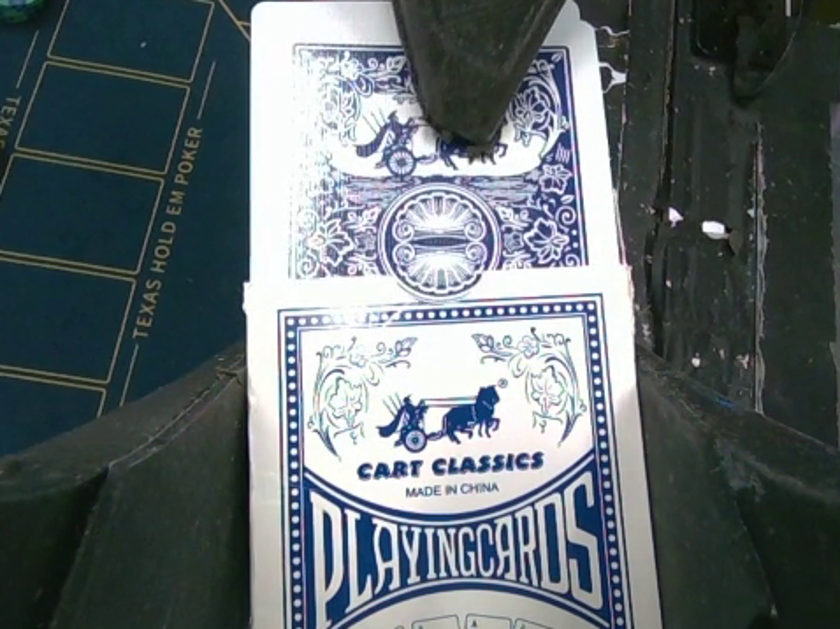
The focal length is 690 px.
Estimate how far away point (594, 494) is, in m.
0.07
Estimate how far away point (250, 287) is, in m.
0.12
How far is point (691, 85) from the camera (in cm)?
48.9
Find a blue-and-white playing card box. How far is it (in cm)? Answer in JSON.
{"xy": [450, 538], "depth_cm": 10.8}
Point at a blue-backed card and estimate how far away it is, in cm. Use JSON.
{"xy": [433, 213], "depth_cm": 12.1}
